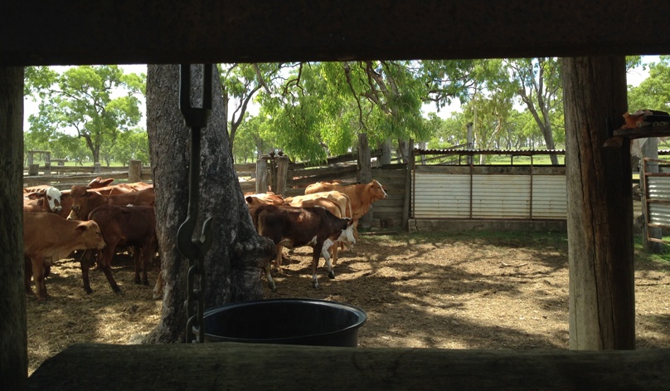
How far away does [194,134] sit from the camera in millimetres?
2055

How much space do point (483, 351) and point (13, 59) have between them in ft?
4.51

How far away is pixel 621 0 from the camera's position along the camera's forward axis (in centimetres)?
119

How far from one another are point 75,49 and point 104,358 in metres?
0.81

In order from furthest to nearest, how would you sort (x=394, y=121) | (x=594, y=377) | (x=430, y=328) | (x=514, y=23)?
1. (x=394, y=121)
2. (x=430, y=328)
3. (x=594, y=377)
4. (x=514, y=23)

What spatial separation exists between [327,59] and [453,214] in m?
16.1

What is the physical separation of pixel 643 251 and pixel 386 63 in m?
7.02

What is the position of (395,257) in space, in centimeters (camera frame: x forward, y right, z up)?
(1303, 133, -137)

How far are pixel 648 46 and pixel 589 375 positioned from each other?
0.80 meters

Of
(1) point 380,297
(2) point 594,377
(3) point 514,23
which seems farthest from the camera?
(1) point 380,297

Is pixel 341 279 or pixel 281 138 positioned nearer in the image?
pixel 341 279

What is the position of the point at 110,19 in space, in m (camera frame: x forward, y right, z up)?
(1.22, -0.46, 0.36)

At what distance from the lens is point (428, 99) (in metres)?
31.2

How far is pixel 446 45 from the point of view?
1.22 m

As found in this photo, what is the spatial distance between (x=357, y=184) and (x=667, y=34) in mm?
15276

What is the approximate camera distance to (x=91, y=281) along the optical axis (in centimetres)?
1030

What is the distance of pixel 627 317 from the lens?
4.09m

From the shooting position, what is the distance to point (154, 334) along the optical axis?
21.4 ft

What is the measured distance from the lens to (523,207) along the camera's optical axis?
16.9 m

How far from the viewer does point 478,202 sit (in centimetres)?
1703

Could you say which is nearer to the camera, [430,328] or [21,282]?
[21,282]

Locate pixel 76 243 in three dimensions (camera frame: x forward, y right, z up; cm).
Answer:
(946, -414, -77)

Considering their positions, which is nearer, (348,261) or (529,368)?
(529,368)
